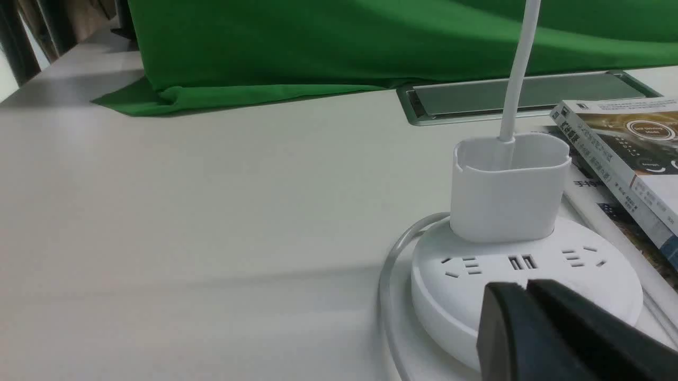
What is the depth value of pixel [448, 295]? about 0.283 m
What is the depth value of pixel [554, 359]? about 0.088 m
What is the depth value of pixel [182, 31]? about 0.599 m
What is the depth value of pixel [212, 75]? about 0.636 m
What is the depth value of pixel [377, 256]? about 0.360 m
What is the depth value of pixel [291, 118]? about 0.578 m
